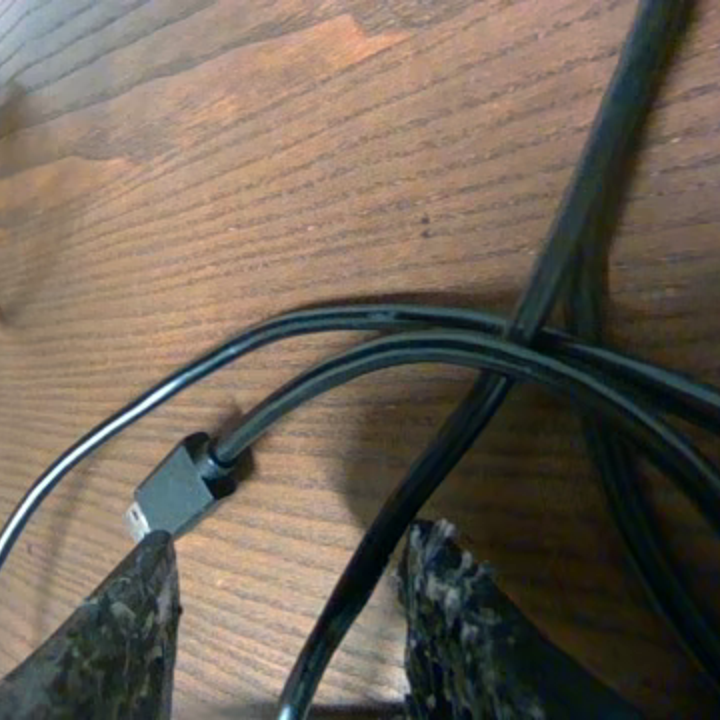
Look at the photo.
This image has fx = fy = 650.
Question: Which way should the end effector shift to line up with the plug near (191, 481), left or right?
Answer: left

